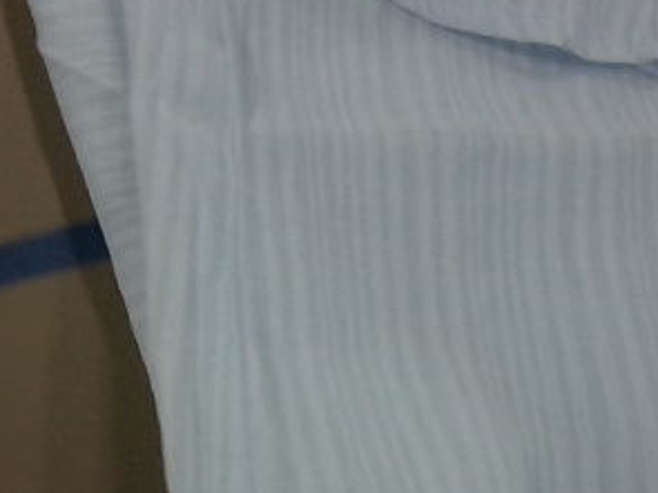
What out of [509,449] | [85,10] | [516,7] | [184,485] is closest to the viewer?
[184,485]

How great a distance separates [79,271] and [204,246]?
3.3cm

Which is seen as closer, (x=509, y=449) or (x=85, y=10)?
(x=509, y=449)

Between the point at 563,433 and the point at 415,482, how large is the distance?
0.132 feet

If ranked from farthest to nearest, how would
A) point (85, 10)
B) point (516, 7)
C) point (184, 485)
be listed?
point (516, 7) > point (85, 10) > point (184, 485)

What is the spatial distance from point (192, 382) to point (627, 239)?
0.343 feet

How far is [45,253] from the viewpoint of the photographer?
218mm

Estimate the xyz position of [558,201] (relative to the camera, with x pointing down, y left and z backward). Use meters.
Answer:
(-0.009, -0.050, -0.231)

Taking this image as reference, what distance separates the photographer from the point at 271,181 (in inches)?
8.46

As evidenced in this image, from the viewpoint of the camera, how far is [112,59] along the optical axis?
0.219 m

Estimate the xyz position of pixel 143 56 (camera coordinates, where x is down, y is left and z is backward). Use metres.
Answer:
(-0.039, 0.038, -0.216)

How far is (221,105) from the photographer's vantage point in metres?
0.218

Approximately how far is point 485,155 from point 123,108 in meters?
0.077

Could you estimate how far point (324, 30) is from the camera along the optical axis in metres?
0.236

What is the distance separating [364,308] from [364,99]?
0.049m

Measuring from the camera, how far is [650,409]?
0.215 metres

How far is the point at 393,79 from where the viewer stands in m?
0.234

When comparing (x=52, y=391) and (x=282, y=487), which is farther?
(x=52, y=391)

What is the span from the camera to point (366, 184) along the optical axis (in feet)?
0.721

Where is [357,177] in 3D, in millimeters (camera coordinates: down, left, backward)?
(-14, -6, -220)

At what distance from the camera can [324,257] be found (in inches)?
8.30

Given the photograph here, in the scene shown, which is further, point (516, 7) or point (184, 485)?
point (516, 7)

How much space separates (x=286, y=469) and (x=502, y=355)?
0.057 m
